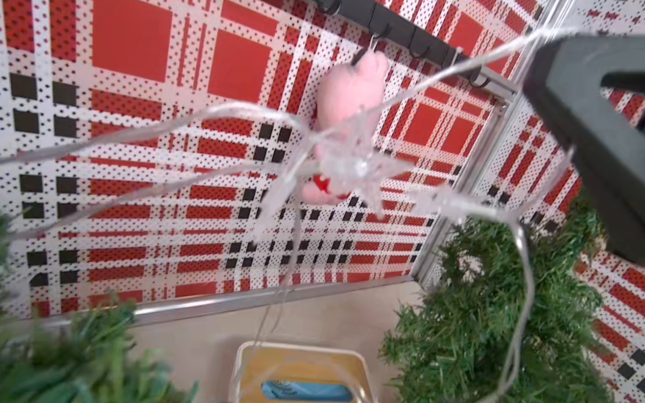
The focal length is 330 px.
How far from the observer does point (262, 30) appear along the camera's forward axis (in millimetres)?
423

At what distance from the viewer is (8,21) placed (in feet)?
1.040

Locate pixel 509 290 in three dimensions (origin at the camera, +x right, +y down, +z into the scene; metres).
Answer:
(0.190, 0.085, 0.322)

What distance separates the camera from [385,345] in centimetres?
36.1

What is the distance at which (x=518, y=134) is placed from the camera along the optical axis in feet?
2.309

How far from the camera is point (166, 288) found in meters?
0.544

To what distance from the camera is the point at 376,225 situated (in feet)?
2.390

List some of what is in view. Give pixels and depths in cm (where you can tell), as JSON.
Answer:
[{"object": "pink plush toy", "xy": [352, 89], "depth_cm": 41.4}, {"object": "string light", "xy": [350, 166]}]

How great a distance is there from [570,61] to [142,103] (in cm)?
41.8

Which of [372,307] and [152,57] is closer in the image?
[152,57]

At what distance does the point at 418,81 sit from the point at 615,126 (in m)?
0.523

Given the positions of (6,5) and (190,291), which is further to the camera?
(190,291)

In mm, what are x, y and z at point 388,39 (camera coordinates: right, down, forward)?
(91, -204, 468)

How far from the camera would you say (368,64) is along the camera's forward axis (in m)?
0.407

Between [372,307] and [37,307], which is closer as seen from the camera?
[37,307]

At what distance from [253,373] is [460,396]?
0.239 meters

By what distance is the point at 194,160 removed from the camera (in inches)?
18.30

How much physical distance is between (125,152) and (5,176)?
11.5cm
